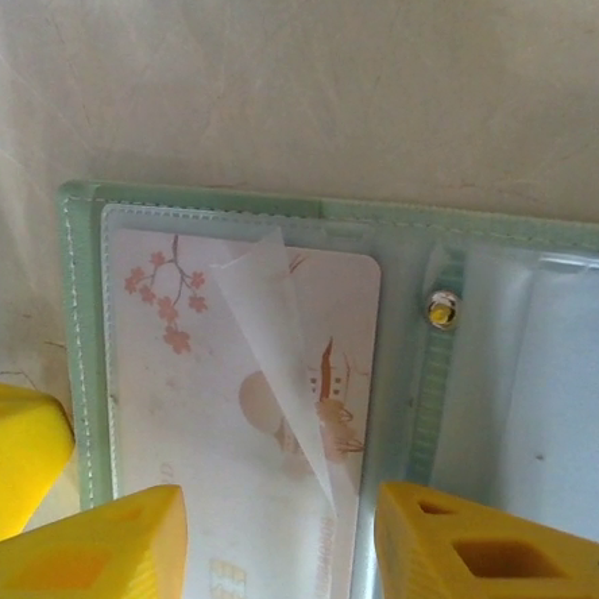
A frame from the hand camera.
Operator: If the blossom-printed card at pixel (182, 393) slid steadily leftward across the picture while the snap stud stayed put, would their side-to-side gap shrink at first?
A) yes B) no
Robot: B)
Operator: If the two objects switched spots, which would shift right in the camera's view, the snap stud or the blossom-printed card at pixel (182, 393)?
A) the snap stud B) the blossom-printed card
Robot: B)
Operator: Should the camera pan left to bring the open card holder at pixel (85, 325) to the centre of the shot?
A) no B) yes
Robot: B)
